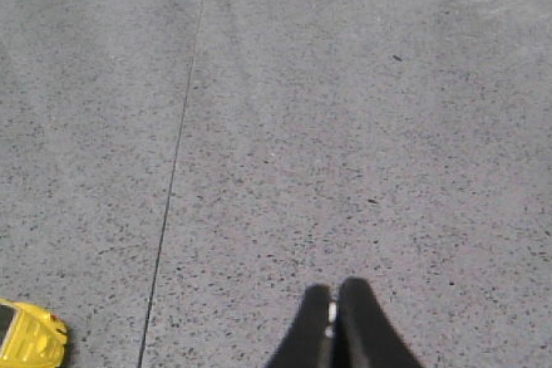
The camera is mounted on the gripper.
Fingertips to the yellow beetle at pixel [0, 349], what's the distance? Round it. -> 0.21 m
